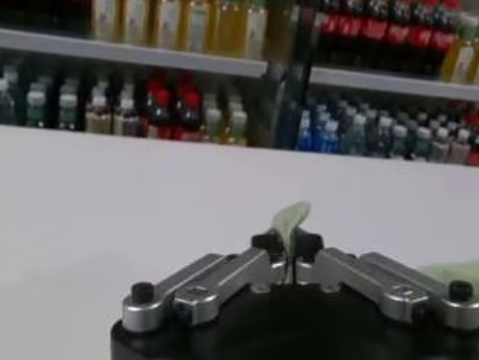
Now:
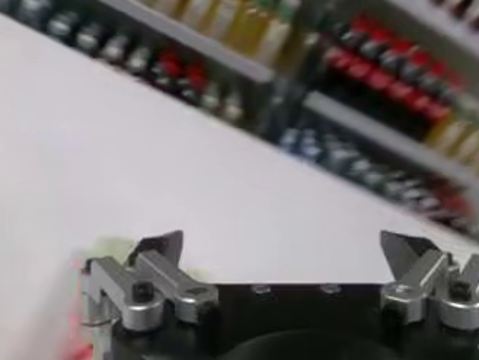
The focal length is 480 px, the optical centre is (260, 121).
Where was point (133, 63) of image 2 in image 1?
[122, 105]
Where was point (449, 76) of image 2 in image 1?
[442, 0]
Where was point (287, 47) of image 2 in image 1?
[270, 32]
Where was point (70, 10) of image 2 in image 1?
[41, 76]
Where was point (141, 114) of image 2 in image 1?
[155, 177]
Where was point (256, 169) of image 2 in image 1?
[302, 189]
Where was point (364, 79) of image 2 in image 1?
[360, 35]
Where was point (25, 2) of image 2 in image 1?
out of view
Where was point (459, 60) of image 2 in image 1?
out of view
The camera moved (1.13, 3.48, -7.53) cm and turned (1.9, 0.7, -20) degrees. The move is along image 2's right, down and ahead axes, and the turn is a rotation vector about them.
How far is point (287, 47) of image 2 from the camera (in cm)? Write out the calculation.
Same point in image 1: (270, 32)
Lens distortion: small
With the camera's turn undone = (270, 32) rotated by (-1.9, -0.7, 20) degrees = (291, 56)
Parallax in y = 56 − 47 = 9 px, too small to triangulate
Depth by eye ≈ 129.9 cm
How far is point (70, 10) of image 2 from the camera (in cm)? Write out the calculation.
Same point in image 1: (41, 76)
Lens distortion: small
With the camera's turn undone = (41, 76) rotated by (-1.9, -0.7, 20) degrees = (61, 18)
Parallax in x = 61 − 70 = -9 px, too small to triangulate
Depth by eye ≈ 134.7 cm
